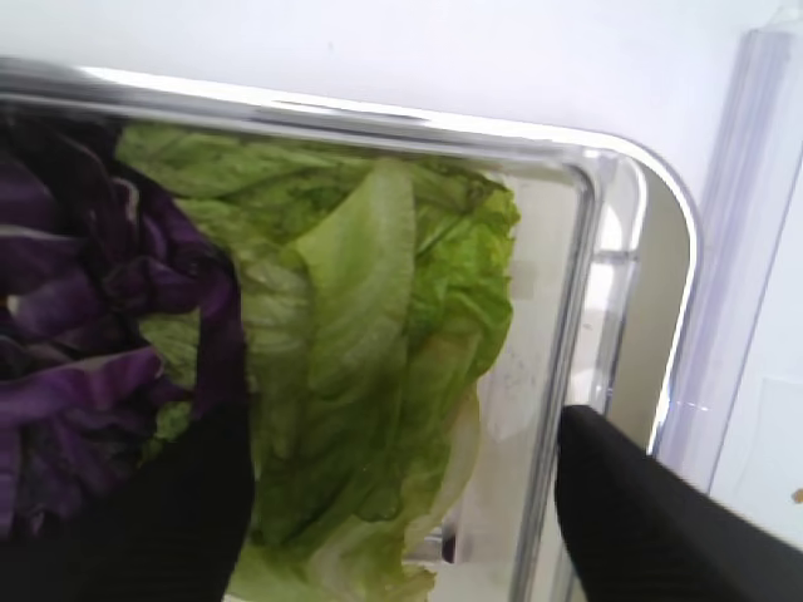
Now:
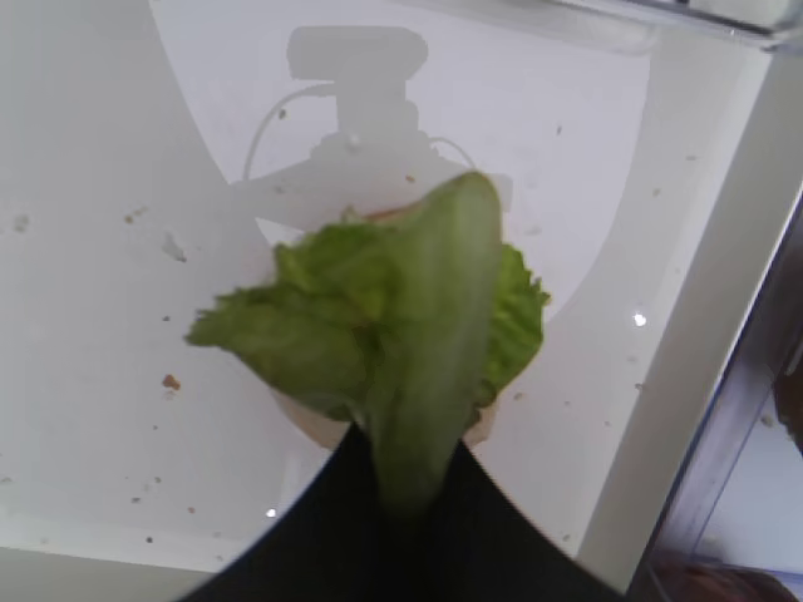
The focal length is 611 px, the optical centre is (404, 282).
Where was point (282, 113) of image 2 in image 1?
out of view
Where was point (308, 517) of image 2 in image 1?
on the gripper
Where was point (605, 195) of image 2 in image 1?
out of view
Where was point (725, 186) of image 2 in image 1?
out of view
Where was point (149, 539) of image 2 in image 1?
out of view
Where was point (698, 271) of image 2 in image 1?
out of view
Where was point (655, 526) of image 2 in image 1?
out of view
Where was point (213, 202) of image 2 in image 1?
out of view
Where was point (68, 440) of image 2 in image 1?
out of view
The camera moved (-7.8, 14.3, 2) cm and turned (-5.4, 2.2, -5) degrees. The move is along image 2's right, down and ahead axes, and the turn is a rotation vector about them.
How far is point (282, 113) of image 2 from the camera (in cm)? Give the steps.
Same point in image 1: out of view, so can't triangulate
Depth by eye ~ 18.1 cm
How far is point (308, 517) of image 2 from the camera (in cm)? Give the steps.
Same point in image 1: it moves with the camera, so can't triangulate
Depth by eye ~ 7.8 cm
